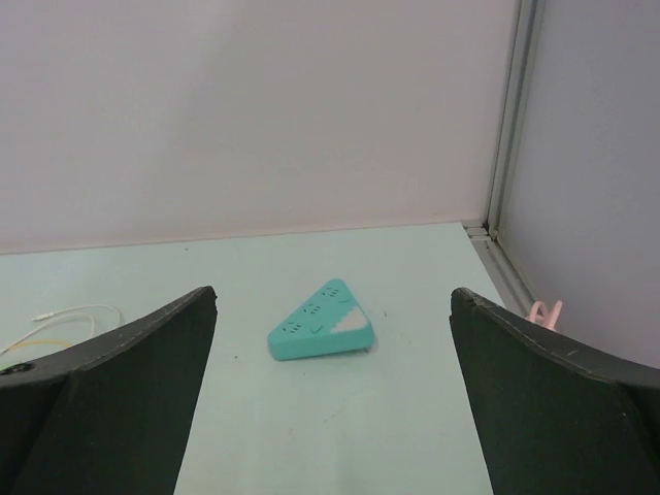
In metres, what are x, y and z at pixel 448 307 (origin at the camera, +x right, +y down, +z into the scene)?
(0.159, 0.081, 0.566)

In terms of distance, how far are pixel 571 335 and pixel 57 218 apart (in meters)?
0.887

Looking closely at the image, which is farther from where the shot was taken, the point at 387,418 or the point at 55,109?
the point at 55,109

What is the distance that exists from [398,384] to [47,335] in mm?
513

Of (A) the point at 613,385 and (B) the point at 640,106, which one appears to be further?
(B) the point at 640,106

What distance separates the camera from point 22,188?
2.378 feet

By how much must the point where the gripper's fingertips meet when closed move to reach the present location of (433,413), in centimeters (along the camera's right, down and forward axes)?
(10.9, 16.0, 28.5)

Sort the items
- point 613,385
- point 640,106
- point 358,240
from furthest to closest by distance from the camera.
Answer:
point 358,240
point 640,106
point 613,385

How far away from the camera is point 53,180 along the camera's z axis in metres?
0.717

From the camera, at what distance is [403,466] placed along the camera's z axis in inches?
15.42

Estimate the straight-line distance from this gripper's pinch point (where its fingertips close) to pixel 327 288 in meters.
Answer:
0.435

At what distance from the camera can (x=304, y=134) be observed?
0.679 metres

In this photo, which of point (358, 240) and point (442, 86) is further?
point (358, 240)

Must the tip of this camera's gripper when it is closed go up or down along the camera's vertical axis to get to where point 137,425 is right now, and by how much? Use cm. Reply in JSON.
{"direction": "down", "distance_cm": 2.4}

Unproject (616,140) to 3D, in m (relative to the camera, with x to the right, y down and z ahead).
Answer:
(0.295, -0.114, 0.418)

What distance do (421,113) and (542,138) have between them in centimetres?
19.1

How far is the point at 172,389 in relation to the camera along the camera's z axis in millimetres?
111

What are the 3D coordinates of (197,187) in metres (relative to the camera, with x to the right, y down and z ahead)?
(-0.248, -0.114, 0.729)

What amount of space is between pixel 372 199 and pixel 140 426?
0.682 meters

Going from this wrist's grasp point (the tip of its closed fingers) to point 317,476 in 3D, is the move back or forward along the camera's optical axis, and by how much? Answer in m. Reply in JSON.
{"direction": "forward", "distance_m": 0.241}

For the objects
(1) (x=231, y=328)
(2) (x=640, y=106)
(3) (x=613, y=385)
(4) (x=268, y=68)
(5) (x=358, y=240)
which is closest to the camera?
(3) (x=613, y=385)

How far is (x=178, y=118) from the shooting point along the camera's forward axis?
0.658 meters

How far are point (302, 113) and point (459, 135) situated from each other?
0.269 metres

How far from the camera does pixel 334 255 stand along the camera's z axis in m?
0.695

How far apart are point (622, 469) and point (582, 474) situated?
0.011m

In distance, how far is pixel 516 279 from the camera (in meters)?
0.623

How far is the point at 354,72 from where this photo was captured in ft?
2.047
